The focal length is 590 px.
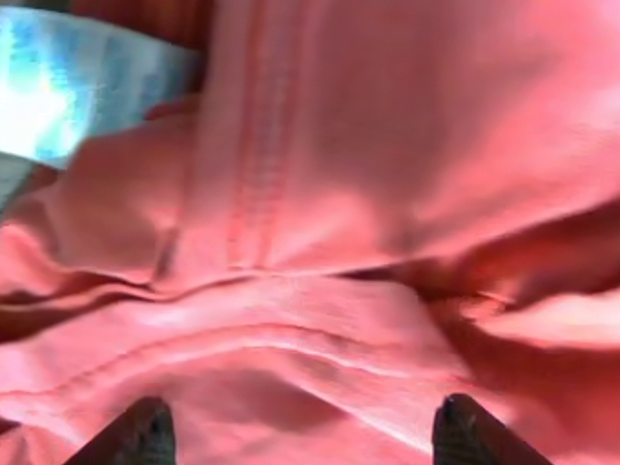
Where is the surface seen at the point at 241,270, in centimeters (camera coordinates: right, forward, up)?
(-1.4, 12.2, -0.8)

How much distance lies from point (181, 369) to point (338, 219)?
5.2 cm

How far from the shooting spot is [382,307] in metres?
0.133

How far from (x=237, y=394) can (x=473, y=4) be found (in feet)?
0.334

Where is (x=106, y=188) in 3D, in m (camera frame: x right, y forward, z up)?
(-0.039, 0.114, 0.009)

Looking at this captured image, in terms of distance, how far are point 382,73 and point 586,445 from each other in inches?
4.19

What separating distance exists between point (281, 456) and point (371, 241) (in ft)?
0.215

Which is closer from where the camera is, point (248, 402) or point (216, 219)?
point (216, 219)

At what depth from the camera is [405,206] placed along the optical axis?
124 millimetres

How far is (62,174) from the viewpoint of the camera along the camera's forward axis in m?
0.116

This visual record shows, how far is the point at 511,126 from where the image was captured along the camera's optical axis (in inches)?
4.82

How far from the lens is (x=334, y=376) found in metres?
0.143

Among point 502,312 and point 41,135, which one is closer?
point 41,135

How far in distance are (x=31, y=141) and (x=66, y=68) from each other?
0.016m

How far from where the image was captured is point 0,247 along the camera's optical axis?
0.123 metres

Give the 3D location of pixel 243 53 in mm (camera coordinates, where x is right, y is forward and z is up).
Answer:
(-12, 108, 33)

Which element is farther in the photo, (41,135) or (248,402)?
(248,402)

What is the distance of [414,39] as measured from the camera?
0.115 metres

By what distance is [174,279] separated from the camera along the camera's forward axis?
0.121 metres

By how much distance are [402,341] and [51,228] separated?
7.9 centimetres

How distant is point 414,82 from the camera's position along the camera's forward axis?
11.7cm
